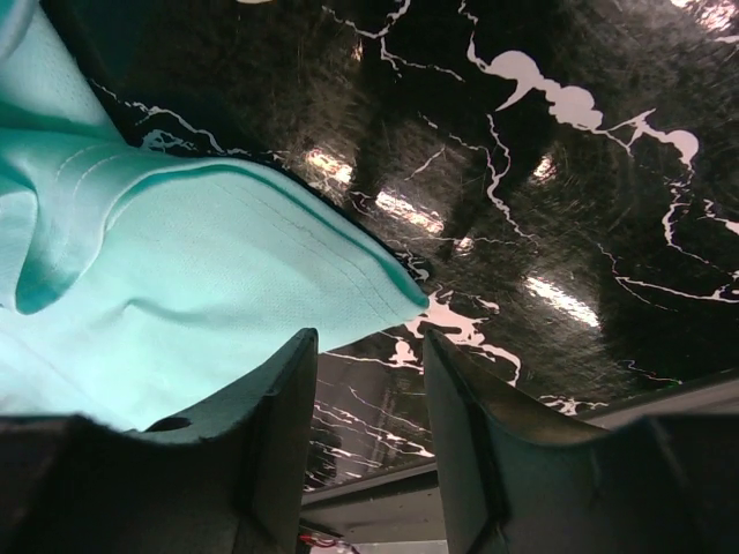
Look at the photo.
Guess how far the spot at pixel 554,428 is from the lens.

Around 7.1 centimeters.

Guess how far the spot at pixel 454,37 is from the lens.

Around 9.4 centimeters.

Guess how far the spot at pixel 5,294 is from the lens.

Around 16.1 centimeters.

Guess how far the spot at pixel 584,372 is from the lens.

Around 18.3 centimeters.

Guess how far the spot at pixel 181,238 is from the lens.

Around 15.9 centimeters.

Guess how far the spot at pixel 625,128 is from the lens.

Around 10.2 centimeters.

